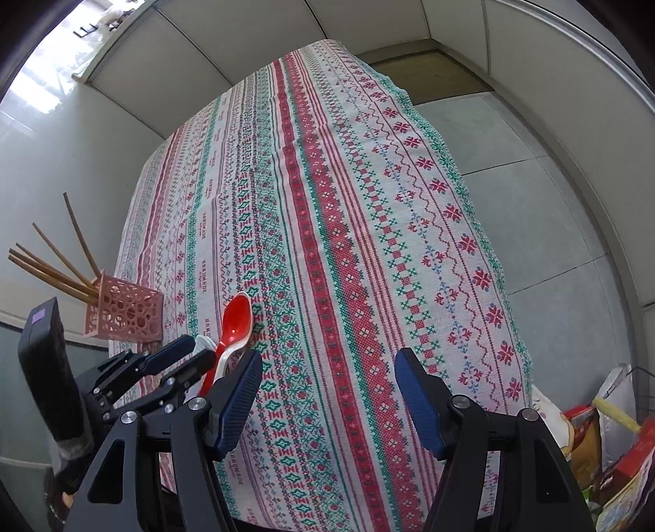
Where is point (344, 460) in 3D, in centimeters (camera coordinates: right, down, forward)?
(1.3, 15.3, 15.7)

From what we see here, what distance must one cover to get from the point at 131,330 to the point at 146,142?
970mm

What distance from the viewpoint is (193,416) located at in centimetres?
6.3

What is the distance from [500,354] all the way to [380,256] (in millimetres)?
121

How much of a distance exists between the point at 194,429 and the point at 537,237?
0.624 metres

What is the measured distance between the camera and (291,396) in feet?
0.626

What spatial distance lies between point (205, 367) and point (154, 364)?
5.4 centimetres

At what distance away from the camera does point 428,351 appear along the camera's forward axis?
164 mm

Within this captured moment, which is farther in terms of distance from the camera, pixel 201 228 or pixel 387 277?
pixel 201 228

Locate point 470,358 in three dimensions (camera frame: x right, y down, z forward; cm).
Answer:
(10.1, 6.3, 14.9)

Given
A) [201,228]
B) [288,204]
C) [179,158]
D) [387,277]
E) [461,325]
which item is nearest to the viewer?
[461,325]

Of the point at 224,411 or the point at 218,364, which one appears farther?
the point at 218,364

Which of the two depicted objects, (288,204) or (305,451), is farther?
(288,204)

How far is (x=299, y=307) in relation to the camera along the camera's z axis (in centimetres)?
21.3

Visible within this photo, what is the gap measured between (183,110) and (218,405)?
1165mm

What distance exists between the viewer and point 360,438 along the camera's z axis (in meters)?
0.160

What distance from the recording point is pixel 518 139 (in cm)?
49.0

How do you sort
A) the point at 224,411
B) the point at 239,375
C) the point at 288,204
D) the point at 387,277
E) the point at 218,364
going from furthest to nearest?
1. the point at 288,204
2. the point at 218,364
3. the point at 387,277
4. the point at 239,375
5. the point at 224,411

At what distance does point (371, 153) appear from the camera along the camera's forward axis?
230 mm

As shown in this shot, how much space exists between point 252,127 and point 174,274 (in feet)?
0.822

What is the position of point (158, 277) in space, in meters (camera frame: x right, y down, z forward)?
(-0.253, 0.011, 0.318)

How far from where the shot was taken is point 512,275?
1.366 ft

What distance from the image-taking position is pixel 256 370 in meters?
0.106
